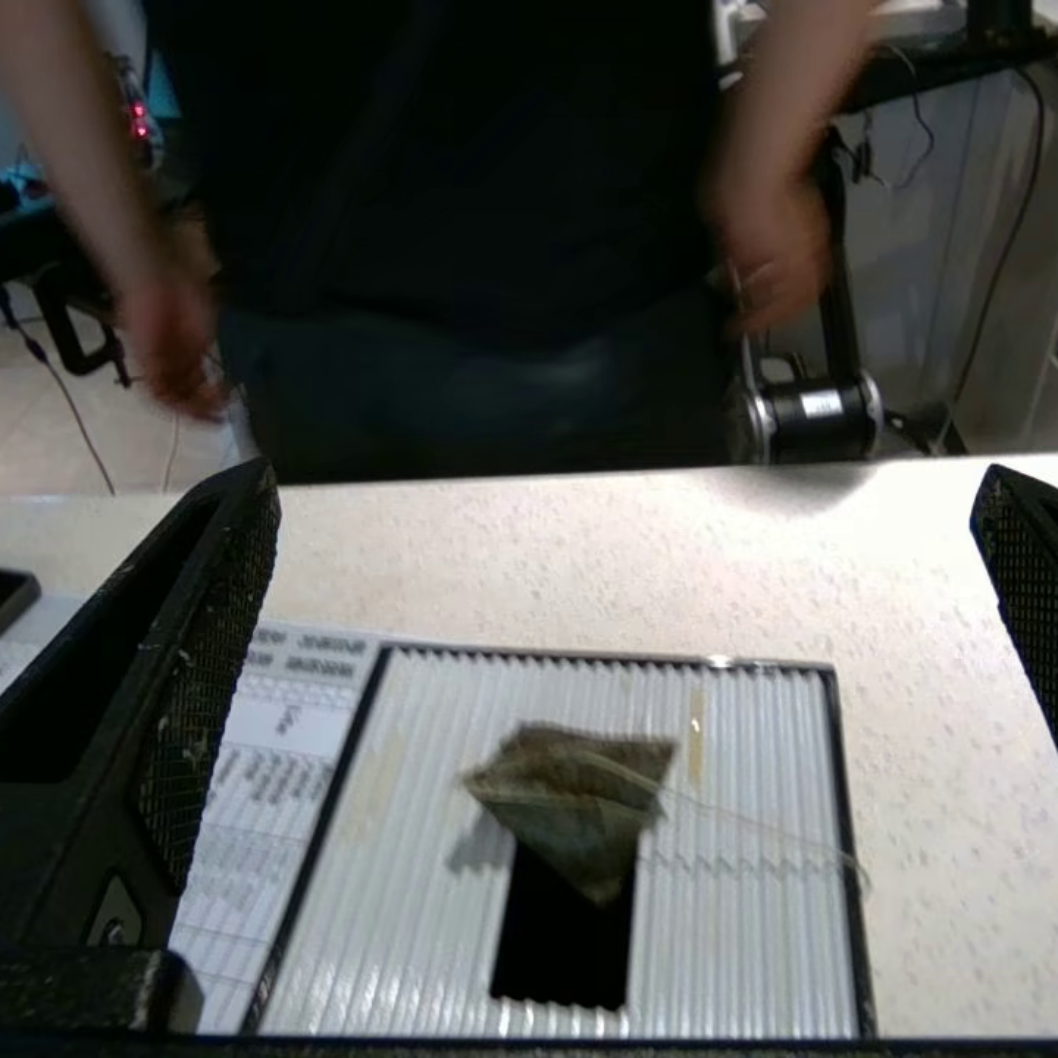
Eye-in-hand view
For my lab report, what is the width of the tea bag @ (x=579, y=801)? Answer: 1.5 inches
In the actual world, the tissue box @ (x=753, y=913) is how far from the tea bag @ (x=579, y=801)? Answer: 1.8 inches
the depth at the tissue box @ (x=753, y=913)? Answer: 8.6 inches
